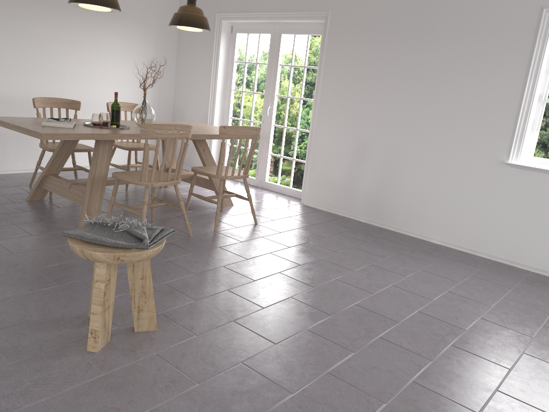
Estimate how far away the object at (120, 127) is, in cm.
419.4
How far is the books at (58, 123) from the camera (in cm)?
388.6
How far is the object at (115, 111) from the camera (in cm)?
420.8
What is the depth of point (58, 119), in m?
3.866
